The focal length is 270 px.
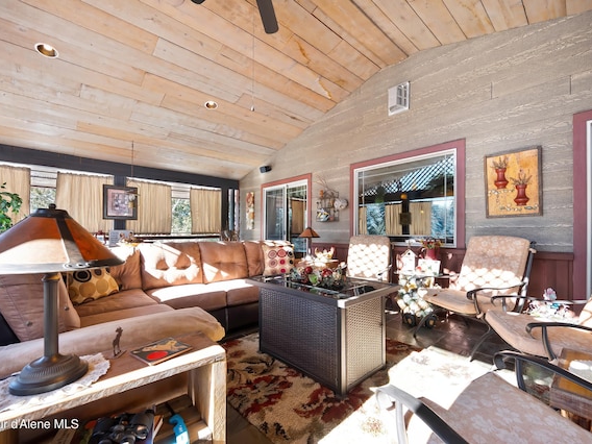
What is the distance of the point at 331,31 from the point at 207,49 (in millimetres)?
1542

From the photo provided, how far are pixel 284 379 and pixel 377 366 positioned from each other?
29.4 inches

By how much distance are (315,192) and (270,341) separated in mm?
3293

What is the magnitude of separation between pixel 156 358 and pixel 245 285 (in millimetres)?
2236

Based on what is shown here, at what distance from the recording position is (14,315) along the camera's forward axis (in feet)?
4.73

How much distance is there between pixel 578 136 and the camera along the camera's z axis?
2527 mm

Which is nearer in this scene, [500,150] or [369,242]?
[500,150]

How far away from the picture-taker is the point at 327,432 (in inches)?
60.7

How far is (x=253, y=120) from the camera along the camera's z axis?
16.1ft

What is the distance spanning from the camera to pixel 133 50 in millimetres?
3313

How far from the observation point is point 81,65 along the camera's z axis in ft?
11.1

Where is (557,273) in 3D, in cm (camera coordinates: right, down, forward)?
(263, 52, 266)

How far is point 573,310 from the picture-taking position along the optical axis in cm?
257

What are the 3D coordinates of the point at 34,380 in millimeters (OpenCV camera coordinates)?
(-834, 509, 914)

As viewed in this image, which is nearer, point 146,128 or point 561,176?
point 561,176

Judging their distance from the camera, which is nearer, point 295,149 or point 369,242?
point 369,242

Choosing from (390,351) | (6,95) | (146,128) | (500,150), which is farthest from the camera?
(146,128)

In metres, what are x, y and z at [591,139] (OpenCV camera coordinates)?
(2.81, -0.79, 2.50)

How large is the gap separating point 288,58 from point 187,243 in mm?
2784

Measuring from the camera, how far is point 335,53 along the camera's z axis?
3725mm

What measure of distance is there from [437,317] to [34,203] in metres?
7.04

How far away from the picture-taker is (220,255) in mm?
3607

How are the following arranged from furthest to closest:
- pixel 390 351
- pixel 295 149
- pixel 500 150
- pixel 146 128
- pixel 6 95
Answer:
1. pixel 295 149
2. pixel 146 128
3. pixel 6 95
4. pixel 500 150
5. pixel 390 351
